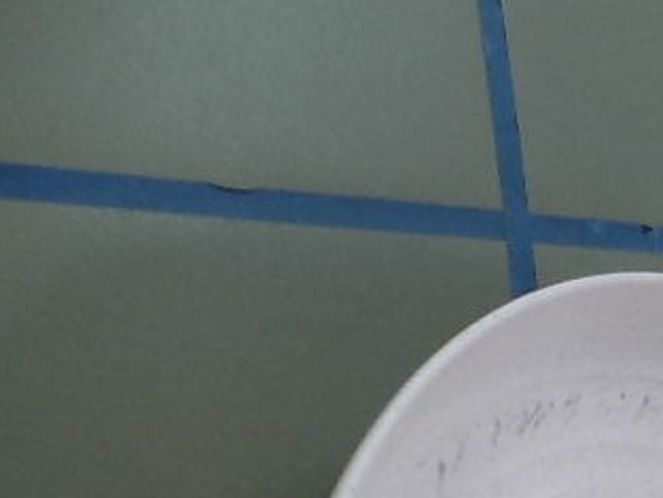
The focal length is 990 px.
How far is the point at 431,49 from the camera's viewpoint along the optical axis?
0.324 metres

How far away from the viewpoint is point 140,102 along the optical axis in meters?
0.271

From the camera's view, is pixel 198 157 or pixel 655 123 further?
pixel 655 123

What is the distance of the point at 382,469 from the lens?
0.650 feet

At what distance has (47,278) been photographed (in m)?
0.244

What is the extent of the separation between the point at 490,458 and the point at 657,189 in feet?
0.512

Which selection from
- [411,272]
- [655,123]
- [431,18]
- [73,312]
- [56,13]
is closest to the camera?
[73,312]

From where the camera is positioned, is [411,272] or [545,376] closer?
[545,376]

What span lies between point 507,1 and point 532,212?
0.075 metres

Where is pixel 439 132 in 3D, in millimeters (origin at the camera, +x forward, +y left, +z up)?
(316, -33, 36)

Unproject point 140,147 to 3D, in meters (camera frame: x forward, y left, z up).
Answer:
(0.267, 0.052, 0.028)

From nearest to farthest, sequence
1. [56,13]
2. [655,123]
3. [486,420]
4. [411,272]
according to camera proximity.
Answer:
[486,420] → [56,13] → [411,272] → [655,123]

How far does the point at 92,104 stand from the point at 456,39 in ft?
0.416

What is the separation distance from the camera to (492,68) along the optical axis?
333mm

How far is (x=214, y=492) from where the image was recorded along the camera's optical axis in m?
0.248

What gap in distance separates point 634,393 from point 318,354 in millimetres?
80

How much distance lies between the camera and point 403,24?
0.322m

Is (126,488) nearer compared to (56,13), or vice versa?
(126,488)

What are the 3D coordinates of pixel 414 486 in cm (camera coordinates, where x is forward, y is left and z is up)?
(21.2, -1.8, -5.1)

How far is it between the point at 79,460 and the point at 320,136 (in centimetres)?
12.0

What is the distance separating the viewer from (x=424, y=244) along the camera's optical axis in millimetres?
300

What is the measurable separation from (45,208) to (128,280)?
0.093 feet

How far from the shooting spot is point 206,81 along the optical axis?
0.283 meters
